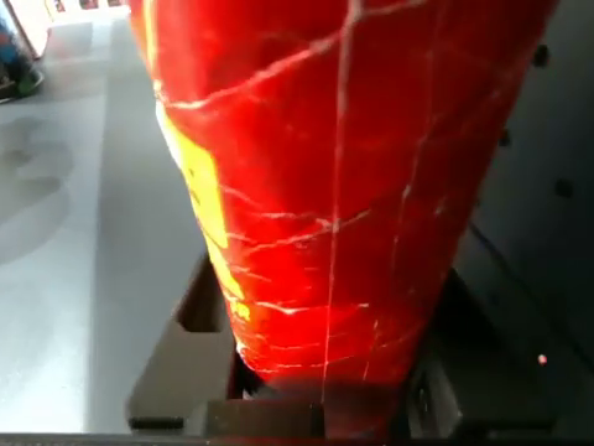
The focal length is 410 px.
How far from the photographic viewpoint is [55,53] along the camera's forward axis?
0.427 m

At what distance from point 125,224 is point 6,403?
0.110 meters

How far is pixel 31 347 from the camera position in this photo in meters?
0.191

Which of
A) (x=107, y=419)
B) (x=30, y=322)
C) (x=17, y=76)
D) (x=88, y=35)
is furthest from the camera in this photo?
(x=88, y=35)

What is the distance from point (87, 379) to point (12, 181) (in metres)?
0.176

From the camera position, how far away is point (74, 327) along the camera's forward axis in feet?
0.652

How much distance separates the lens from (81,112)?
1.133 feet

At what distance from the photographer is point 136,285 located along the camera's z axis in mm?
217

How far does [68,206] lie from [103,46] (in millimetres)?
261

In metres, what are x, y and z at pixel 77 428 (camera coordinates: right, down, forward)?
(-0.090, 0.084, 0.164)

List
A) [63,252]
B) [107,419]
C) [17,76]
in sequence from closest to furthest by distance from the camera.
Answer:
[107,419]
[63,252]
[17,76]

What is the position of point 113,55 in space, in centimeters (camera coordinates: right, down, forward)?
(-19.3, -17.7, 42.1)

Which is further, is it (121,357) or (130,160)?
(130,160)

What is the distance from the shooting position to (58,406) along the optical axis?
17.2cm

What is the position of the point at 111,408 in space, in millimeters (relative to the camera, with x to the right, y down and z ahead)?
(-79, 79, 172)

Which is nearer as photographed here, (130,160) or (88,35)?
(130,160)

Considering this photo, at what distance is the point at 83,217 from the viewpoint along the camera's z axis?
25.3cm

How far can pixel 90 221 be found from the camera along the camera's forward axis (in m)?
0.251

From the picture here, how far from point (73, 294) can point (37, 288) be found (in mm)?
21

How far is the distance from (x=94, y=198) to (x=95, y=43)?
0.269m

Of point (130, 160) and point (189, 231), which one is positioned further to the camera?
point (130, 160)

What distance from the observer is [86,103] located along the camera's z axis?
1.165 feet

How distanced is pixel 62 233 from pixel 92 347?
0.285ft
